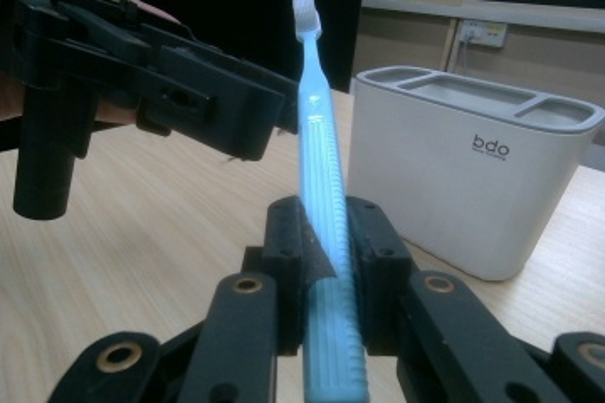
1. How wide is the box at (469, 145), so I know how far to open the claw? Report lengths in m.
0.141 m
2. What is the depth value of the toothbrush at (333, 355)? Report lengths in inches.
2.7 in
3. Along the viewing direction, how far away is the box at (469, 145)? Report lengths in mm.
216 mm
